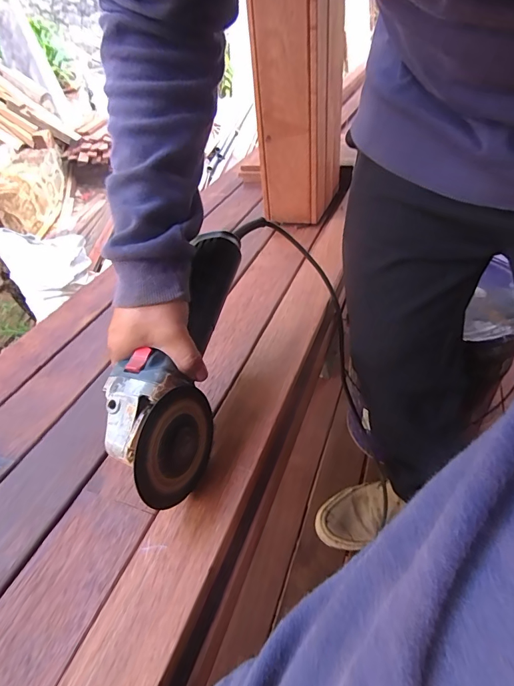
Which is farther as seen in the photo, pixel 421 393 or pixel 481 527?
pixel 421 393

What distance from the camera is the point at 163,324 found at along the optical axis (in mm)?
343

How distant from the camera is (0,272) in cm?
213.4

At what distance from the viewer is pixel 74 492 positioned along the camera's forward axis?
0.40 m

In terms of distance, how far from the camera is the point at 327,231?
0.73 metres

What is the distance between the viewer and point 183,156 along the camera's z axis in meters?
0.35

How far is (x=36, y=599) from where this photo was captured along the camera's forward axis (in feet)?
1.06

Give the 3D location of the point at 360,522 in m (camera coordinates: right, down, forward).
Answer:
(0.190, 0.329, 0.707)

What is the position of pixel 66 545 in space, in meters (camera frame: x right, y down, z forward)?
(-0.174, 0.185, 0.353)

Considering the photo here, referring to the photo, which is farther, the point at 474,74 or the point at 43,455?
the point at 43,455

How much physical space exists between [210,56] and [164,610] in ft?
1.51

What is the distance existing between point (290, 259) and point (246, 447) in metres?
0.42

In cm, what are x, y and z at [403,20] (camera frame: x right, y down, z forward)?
(10.6, -23.2, 27.8)

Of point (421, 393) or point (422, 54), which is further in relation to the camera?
point (421, 393)

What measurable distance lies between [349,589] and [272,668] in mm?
50

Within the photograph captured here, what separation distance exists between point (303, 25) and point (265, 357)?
1.695 ft

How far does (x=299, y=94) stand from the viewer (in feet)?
2.12

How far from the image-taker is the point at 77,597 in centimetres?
32.0

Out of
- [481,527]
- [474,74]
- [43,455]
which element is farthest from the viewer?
[43,455]

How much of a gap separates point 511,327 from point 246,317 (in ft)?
1.30

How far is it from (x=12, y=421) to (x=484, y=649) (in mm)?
526

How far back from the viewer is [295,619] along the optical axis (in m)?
0.16

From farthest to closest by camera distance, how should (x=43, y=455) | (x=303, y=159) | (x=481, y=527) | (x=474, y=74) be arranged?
1. (x=303, y=159)
2. (x=43, y=455)
3. (x=474, y=74)
4. (x=481, y=527)
